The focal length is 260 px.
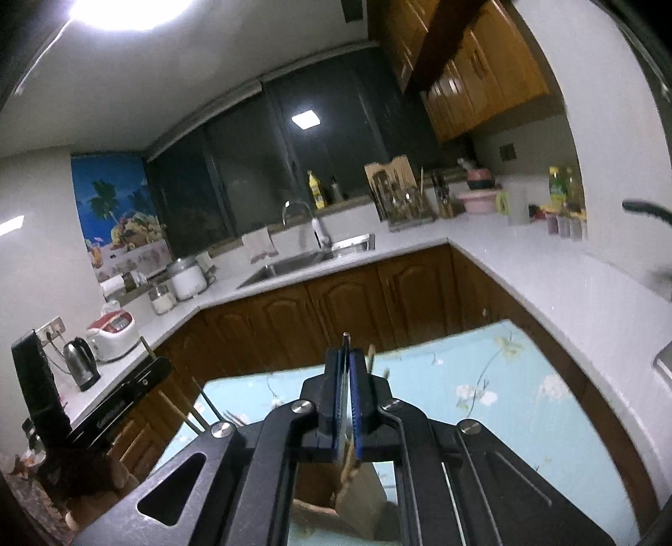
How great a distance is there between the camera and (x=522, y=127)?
847mm

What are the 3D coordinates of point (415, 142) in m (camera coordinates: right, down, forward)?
(0.507, -1.008, 1.534)

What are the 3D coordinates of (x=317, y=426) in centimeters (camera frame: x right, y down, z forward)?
(-0.8, 4.3, 7.2)

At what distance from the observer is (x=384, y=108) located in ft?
4.898

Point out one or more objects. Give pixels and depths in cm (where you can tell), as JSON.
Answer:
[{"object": "brown holder", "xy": [357, 479], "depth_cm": 17.5}, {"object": "thin metal utensil", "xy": [345, 340]}, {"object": "rice cooker", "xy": [113, 336]}, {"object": "kettle", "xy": [82, 360]}, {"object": "light blue table", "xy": [524, 399], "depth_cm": 29.9}]

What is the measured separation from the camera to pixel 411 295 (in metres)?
1.220

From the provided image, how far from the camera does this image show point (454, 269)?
1.140 m

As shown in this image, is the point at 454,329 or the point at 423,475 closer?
the point at 423,475

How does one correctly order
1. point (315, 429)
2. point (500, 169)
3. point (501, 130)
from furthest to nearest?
1. point (500, 169)
2. point (501, 130)
3. point (315, 429)

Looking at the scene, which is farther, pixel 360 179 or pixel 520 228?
pixel 360 179

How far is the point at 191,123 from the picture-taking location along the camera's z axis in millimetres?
1609

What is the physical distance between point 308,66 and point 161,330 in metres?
2.076

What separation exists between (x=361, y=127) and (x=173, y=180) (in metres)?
1.701

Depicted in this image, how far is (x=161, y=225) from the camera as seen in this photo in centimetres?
193.6

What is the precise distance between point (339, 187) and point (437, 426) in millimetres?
1795

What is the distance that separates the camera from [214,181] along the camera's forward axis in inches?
71.98

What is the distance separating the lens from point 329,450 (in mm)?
62

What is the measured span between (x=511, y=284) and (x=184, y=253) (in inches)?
95.27
